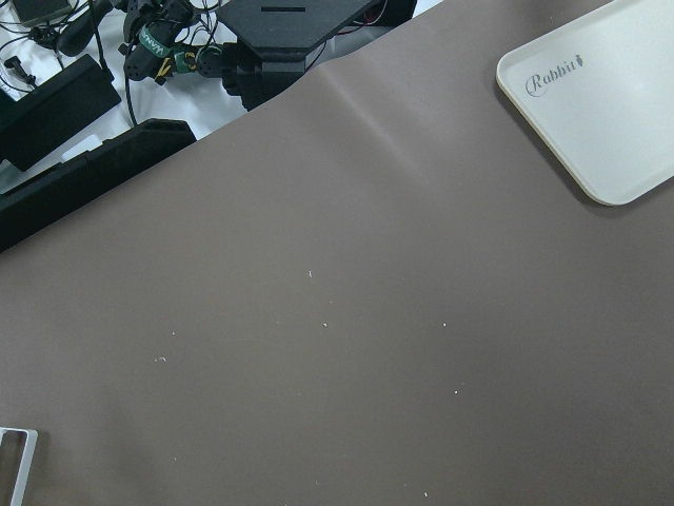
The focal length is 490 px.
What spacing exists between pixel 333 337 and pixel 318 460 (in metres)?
0.112

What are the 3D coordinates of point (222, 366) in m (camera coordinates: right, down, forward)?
(-0.110, 0.106, 0.471)

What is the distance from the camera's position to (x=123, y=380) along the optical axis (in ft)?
1.531

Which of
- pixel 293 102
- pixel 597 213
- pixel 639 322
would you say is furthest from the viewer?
pixel 293 102

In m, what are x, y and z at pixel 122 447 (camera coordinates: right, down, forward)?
(-0.196, 0.175, 0.447)

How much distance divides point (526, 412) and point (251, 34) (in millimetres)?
506

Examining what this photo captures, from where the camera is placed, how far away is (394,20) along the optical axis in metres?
0.716

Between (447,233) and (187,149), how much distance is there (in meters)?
0.300

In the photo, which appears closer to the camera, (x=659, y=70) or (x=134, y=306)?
(x=134, y=306)

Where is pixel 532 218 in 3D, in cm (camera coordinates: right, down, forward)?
(20.8, -4.0, 52.3)

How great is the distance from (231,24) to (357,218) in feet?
0.930

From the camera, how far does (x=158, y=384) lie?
1.526ft

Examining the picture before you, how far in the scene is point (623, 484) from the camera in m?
0.438

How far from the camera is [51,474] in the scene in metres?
0.439

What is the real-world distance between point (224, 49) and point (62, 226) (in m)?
0.292

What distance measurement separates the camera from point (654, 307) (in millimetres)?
492

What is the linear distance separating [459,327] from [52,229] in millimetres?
435

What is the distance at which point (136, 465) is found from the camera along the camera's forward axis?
442mm

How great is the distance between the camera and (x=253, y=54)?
0.592 meters

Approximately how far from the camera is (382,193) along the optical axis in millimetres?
532

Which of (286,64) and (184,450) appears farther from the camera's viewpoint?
(286,64)

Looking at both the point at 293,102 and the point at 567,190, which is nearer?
the point at 567,190

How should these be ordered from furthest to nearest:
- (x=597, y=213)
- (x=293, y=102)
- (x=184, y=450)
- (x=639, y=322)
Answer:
(x=293, y=102), (x=597, y=213), (x=639, y=322), (x=184, y=450)
